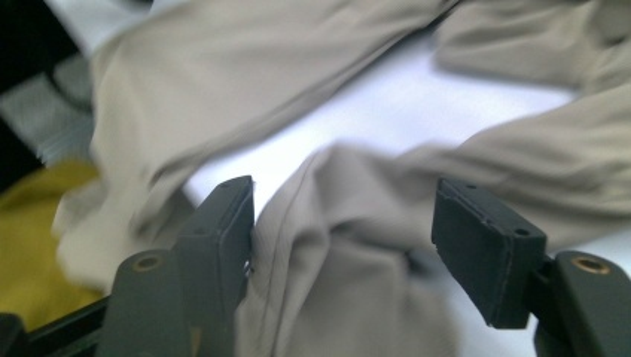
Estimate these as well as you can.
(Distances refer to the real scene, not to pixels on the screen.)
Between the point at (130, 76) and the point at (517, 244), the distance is 247 mm.
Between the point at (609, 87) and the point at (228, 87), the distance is 210 mm.
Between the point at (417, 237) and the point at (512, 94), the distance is 118 mm.
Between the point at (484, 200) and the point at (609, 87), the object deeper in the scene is the point at (609, 87).
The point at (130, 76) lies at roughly 224 mm from the camera.
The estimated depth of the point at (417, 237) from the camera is 116 mm.
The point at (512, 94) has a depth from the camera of 178 mm.
